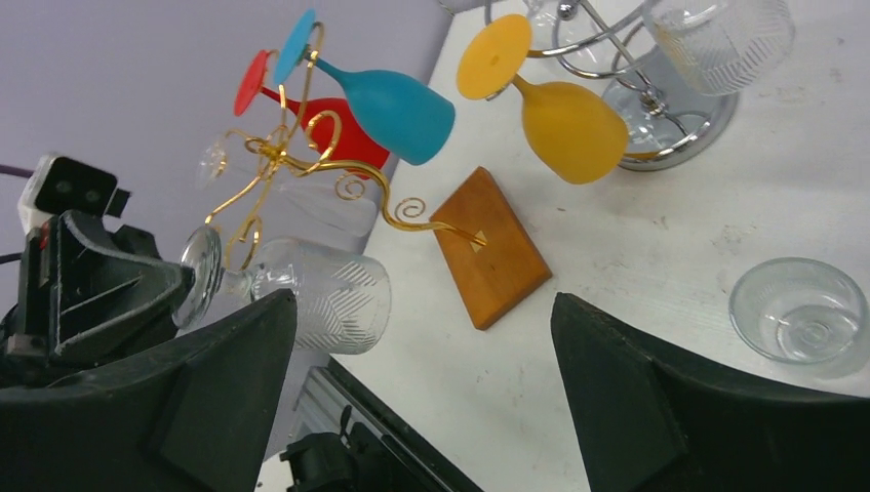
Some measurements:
How far does the TCP still need to travel forward to reach the level of the gold rack at (277, 154)?
Answer:
Approximately 0.255 meters.
Sideways move to line up with the gold rack at (277, 154), please.
Answer:
Just about 0.142 meters left.
